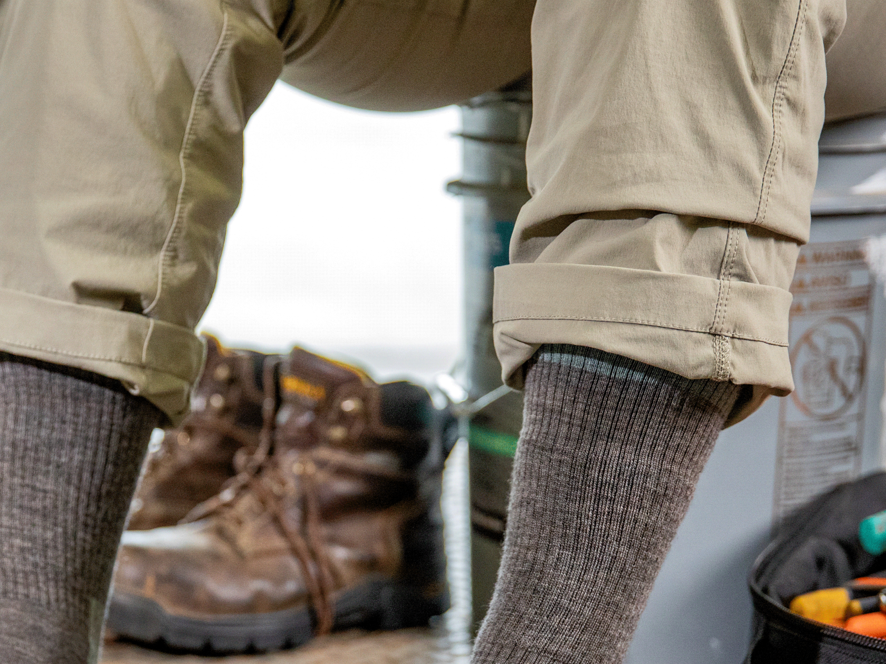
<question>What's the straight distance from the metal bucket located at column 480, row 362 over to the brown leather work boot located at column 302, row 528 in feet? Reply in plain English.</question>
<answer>Around 0.6 ft.</answer>
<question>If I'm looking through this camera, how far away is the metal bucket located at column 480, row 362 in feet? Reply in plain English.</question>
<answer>Maybe 4.5 ft.</answer>
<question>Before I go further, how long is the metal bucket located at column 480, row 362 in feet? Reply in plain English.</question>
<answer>Roughly 1.2 ft at its longest.</answer>
